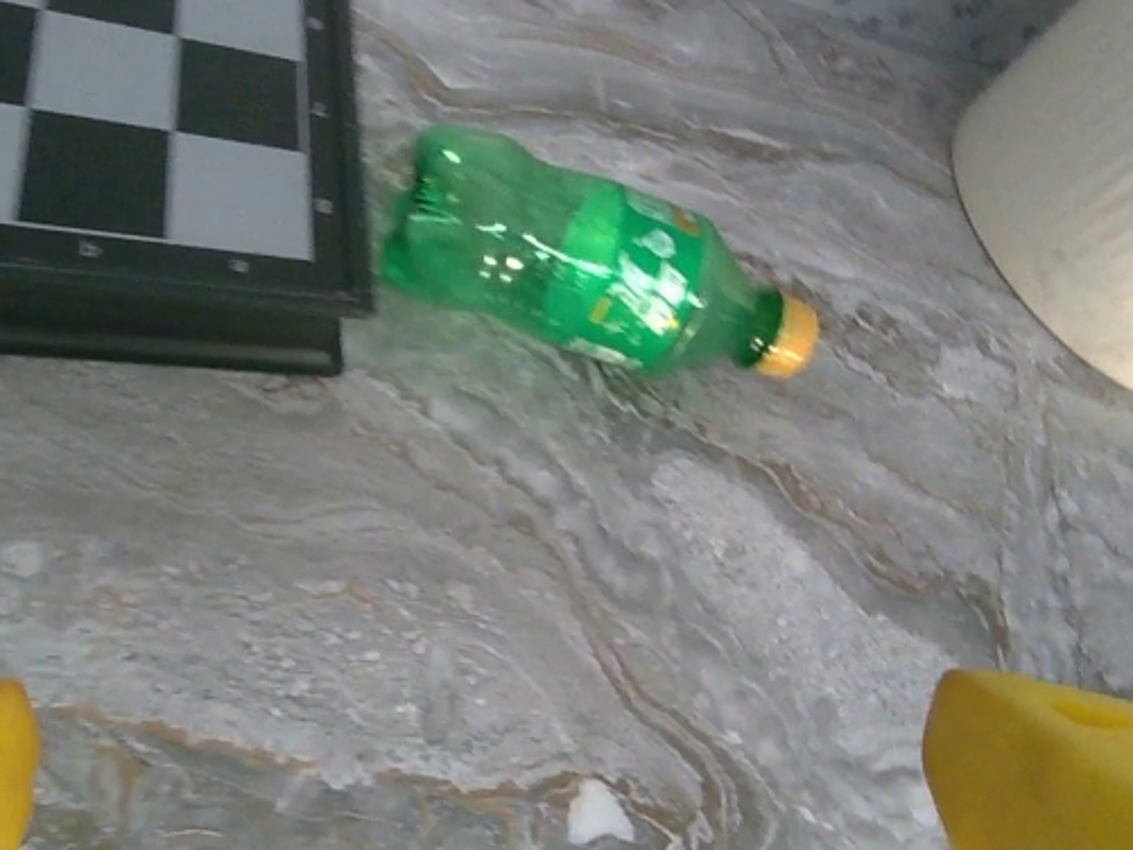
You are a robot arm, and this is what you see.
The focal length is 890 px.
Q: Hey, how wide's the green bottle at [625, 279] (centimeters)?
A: Around 5.7cm
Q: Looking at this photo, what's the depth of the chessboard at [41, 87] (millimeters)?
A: Around 255mm
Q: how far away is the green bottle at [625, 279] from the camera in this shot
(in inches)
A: Around 11.3in
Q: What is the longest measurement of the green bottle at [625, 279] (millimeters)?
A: Around 160mm
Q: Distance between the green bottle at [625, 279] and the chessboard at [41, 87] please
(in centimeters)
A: Around 18.5cm
